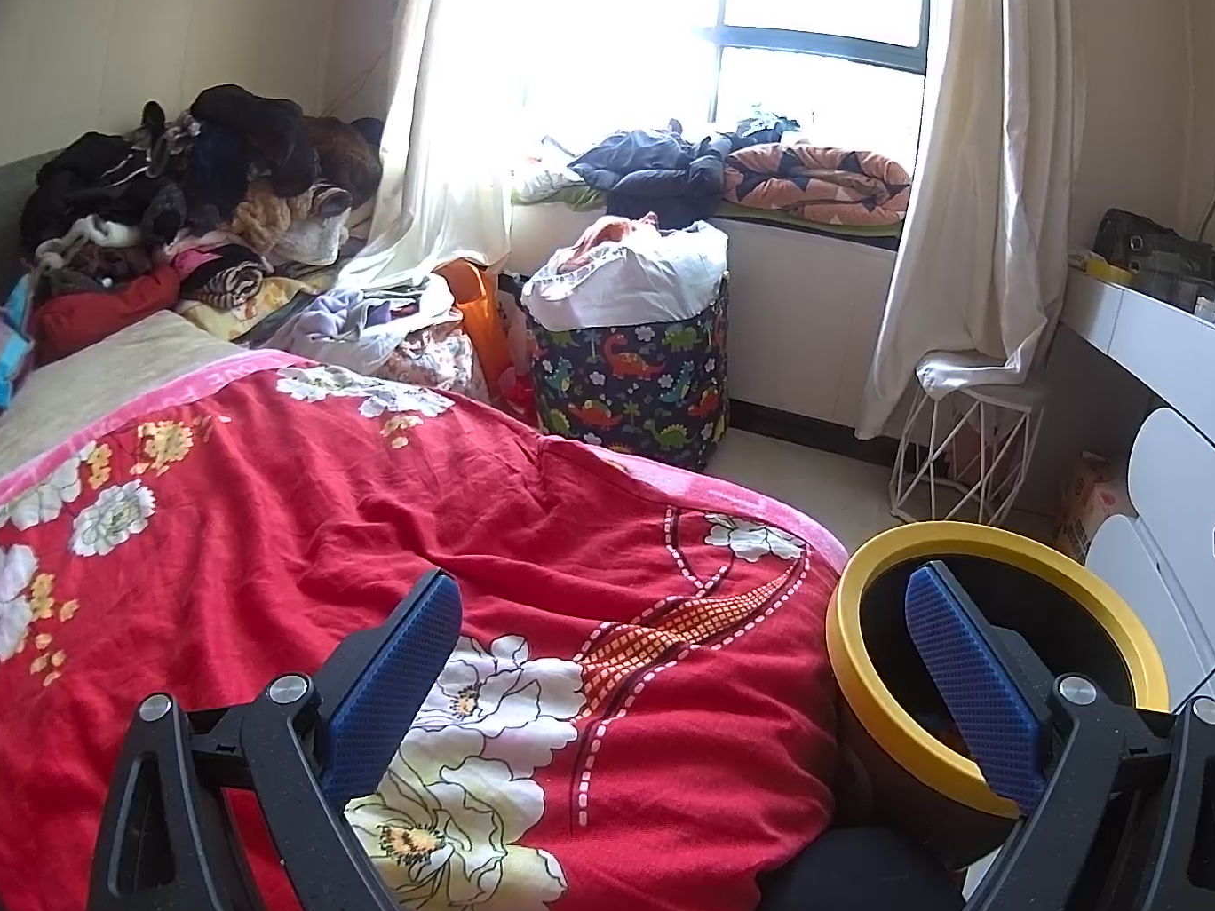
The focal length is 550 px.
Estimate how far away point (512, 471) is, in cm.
41.9
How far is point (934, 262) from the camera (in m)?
1.191
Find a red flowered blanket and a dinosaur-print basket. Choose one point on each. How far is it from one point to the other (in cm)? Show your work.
Red flowered blanket: at (621, 746), depth ≈ 22.8 cm
Dinosaur-print basket: at (645, 389), depth ≈ 126.5 cm
Difference in the image plane ≈ 24.5 cm
Depth difference = 126.5 - 22.8 = 103.7 cm
Total distance = √(difference in the image plane² + depth difference²) = √(24.5² + 103.7²) = 106.6 cm
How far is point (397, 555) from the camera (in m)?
0.327
